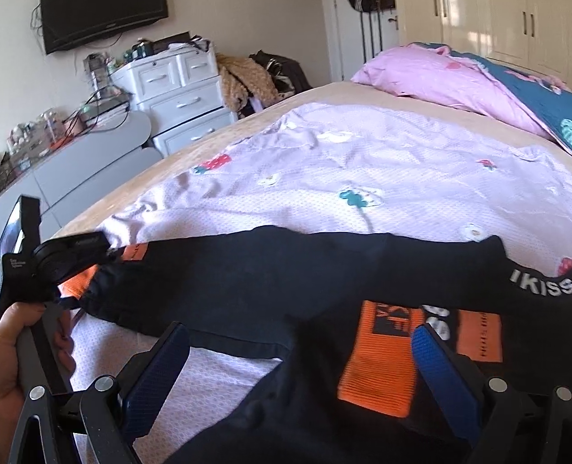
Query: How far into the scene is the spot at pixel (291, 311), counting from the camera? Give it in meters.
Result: roughly 0.21 m
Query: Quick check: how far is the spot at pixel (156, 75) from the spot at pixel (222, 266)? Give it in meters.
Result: roughly 1.34 m
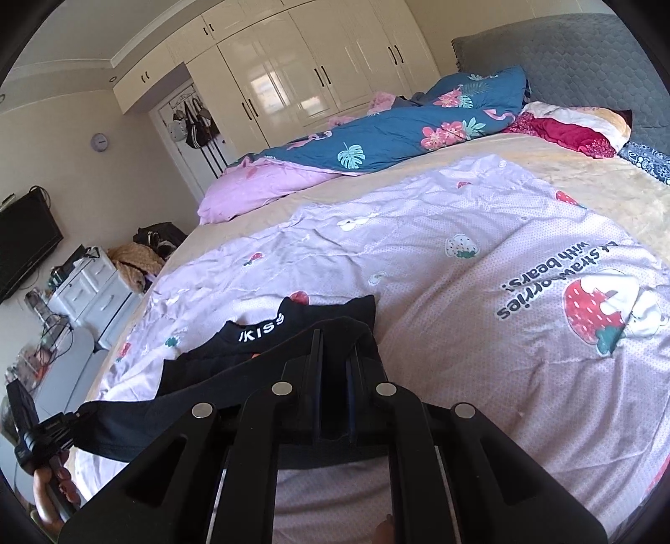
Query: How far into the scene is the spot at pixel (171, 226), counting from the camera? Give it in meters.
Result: roughly 2.13 m
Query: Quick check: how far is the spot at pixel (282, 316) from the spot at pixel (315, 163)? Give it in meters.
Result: roughly 0.81 m
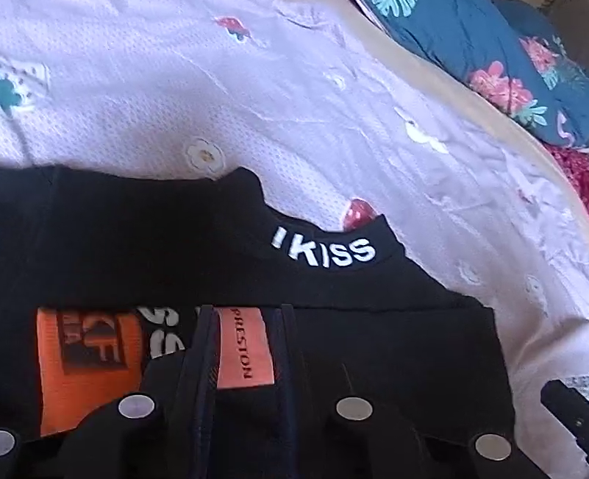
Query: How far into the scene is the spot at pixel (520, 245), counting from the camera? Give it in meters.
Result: roughly 0.58 m
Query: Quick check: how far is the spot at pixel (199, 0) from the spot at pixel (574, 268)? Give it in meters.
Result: roughly 0.69 m
